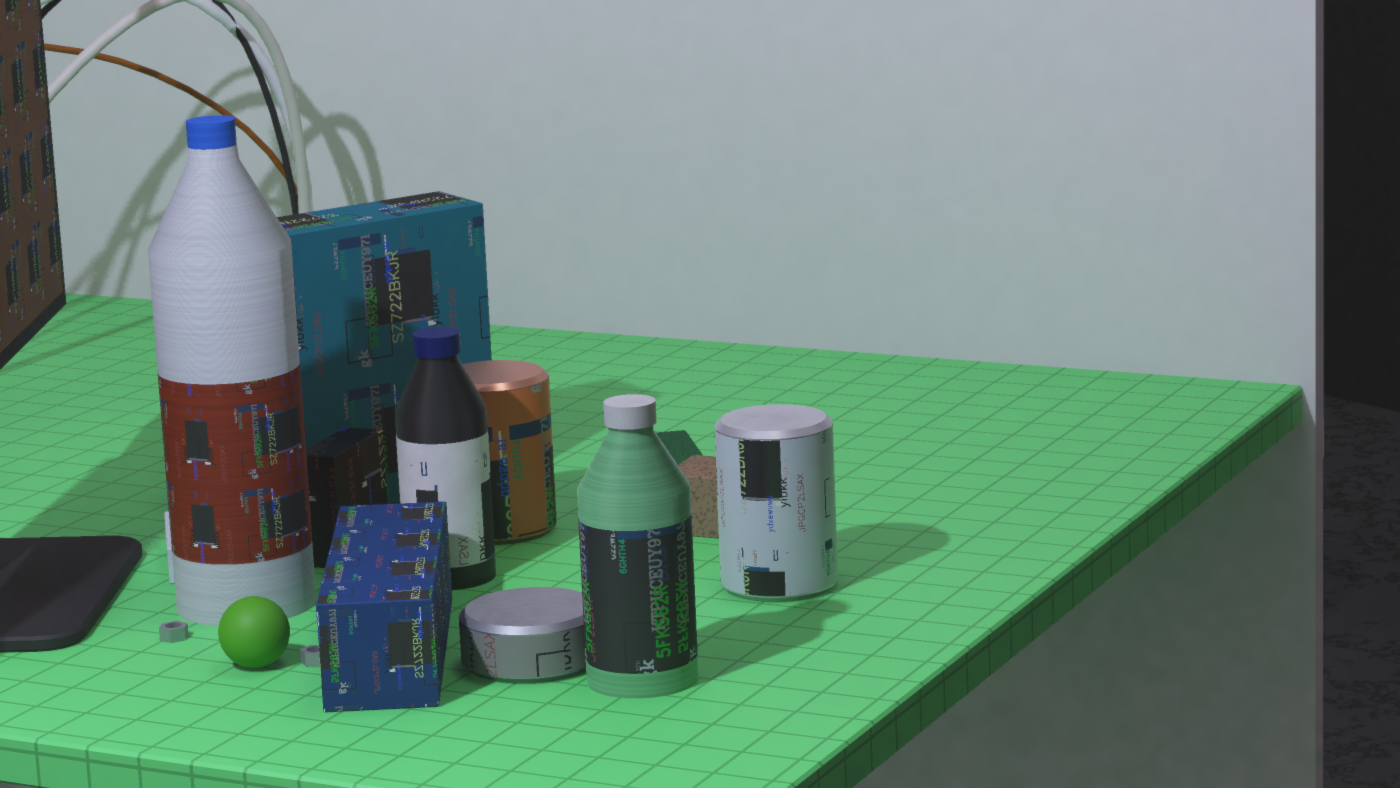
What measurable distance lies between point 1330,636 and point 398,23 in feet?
7.759

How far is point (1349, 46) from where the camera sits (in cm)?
606.8

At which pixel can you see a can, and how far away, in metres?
(776,502), 2.234 metres

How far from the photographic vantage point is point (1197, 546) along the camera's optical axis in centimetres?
279.3

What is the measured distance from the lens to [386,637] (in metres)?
2.075

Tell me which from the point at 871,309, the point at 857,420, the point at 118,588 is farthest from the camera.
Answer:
the point at 871,309

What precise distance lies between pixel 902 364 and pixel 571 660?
77.4cm

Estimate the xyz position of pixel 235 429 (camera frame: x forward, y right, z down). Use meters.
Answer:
(2.221, -0.285, 0.022)

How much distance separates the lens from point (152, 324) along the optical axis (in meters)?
3.085

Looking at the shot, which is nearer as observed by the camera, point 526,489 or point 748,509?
point 748,509

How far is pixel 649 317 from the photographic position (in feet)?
9.715

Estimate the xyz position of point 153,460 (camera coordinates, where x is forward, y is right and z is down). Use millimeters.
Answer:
(2648, -399, 49)

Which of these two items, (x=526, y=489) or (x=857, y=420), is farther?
(x=857, y=420)

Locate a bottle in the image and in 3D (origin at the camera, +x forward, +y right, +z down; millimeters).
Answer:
[448, 452], at (2284, -158, 37)

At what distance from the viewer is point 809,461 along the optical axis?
7.329 ft

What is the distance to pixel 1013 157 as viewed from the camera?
2.784m

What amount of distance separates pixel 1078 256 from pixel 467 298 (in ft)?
1.762

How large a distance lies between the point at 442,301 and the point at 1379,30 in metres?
3.801

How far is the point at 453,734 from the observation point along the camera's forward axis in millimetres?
2040
